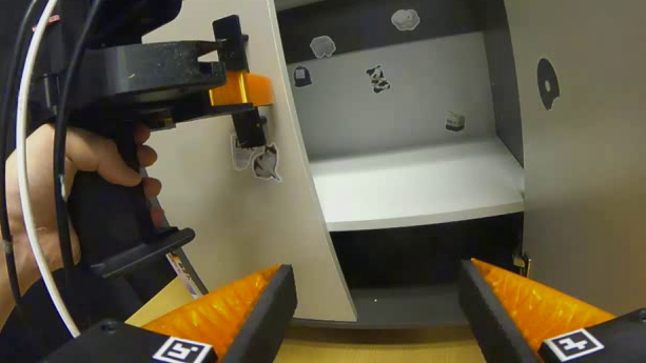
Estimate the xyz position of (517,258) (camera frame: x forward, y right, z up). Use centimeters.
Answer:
(33.7, 21.8, -11.3)

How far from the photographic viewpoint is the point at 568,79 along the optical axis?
0.493 ft

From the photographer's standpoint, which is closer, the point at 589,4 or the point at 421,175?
the point at 589,4

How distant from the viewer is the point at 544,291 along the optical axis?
0.104 metres

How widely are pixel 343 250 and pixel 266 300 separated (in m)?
0.527

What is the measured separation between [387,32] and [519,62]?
0.318m

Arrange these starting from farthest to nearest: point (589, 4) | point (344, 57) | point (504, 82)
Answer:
point (344, 57)
point (504, 82)
point (589, 4)

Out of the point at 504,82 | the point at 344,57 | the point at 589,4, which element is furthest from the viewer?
the point at 344,57

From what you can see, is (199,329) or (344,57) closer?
(199,329)

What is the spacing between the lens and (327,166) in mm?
591

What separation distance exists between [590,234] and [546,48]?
0.464ft

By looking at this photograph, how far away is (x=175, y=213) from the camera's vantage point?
0.429 metres

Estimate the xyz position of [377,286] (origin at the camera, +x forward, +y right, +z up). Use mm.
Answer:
(527, 83, -200)

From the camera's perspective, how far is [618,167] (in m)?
0.113

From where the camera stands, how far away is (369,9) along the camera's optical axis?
493 mm

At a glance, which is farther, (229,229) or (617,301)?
(229,229)

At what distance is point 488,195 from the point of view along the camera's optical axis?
347 mm

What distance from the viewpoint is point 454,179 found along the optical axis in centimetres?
41.1

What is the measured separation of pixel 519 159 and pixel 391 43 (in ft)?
0.989

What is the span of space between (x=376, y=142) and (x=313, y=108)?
13.6 cm

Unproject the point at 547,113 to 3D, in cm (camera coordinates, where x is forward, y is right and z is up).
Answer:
(20.1, 16.3, 5.0)

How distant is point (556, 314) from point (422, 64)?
0.513 m

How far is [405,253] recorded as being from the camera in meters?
0.586
